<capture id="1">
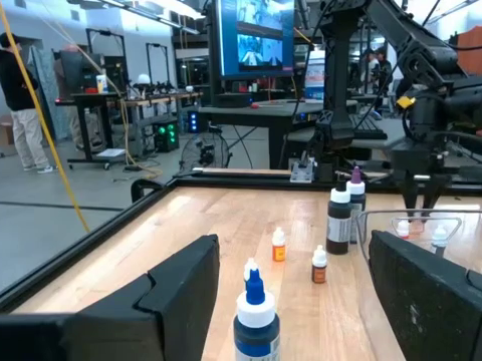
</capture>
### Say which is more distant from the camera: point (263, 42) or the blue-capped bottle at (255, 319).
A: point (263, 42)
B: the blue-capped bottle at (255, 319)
A

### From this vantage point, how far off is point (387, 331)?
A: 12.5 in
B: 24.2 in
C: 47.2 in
A

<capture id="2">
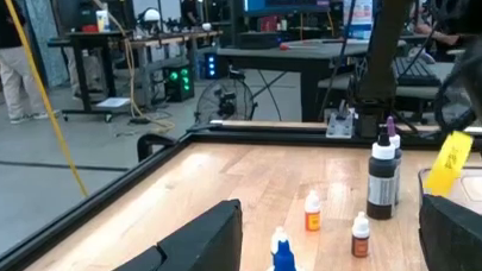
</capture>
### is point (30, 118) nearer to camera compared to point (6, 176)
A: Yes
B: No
B

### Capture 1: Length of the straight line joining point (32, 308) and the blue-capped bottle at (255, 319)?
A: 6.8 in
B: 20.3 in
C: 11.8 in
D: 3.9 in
C

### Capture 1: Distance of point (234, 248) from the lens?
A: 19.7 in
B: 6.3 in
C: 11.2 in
A

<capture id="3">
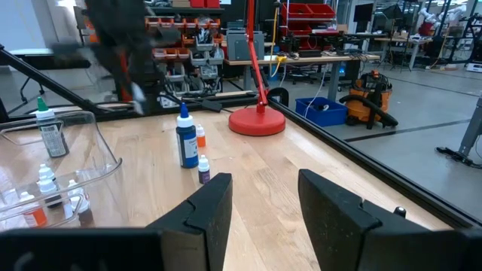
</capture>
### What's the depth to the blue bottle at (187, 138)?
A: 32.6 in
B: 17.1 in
B

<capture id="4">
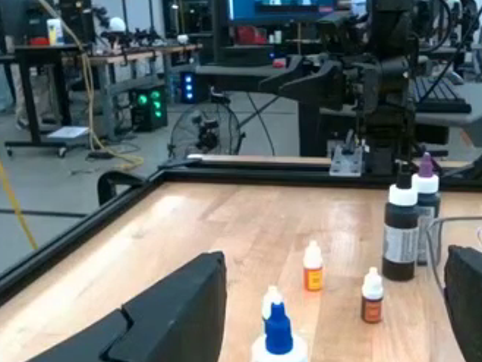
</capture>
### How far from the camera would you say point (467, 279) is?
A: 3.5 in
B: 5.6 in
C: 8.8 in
A

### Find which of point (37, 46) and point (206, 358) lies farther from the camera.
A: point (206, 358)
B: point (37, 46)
B

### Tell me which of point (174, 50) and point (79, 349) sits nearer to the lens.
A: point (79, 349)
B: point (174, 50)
A

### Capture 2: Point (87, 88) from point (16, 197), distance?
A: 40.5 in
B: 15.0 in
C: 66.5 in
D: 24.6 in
C

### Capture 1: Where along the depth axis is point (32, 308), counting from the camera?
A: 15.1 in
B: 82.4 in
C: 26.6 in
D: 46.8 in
A

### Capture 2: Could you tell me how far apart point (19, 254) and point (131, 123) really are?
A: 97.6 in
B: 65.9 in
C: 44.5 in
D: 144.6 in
D

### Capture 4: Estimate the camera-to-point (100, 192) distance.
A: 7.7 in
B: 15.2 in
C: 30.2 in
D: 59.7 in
C

